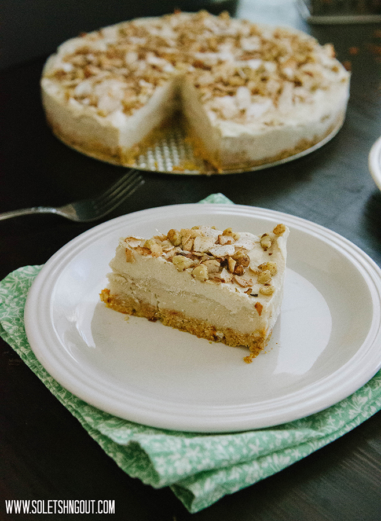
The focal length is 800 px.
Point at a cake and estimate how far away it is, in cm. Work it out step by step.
Location: (196, 80)
Edges: (41, 87), (347, 92)
Apparent size = √((347 - 41)² + (92 - 87)²) = 306 px
Real size ≈ 24.6 cm
Distance = focal length · real size / apparent size = 800 · 24.6 / 306 = 64.3 cm
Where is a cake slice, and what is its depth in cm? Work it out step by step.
Location: (202, 283)
Edges: (109, 274), (282, 290)
Apparent size = √((282 - 109)² + (290 - 274)²) = 174 px
Real size ≈ 10.2 cm
Distance = focal length · real size / apparent size = 800 · 10.2 / 174 = 46.9 cm
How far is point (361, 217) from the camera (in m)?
0.556
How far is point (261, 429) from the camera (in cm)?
41.7
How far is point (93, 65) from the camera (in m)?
0.663
